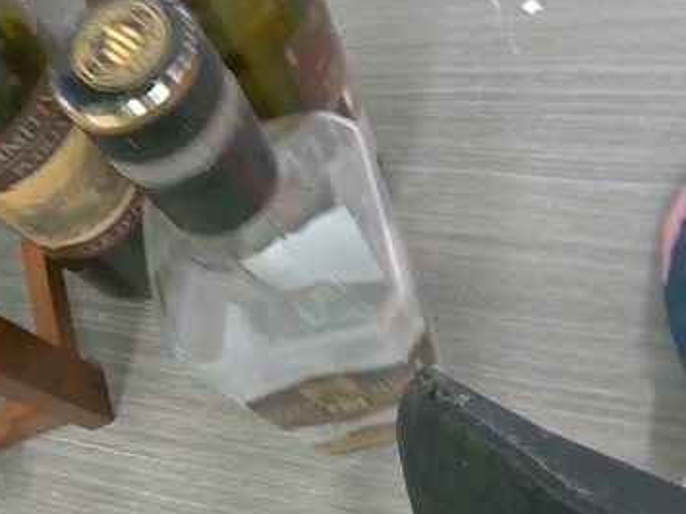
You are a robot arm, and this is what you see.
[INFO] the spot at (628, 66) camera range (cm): 43
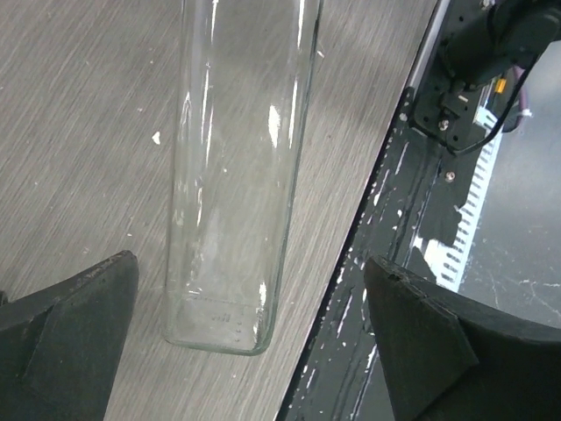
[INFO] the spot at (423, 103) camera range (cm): 40
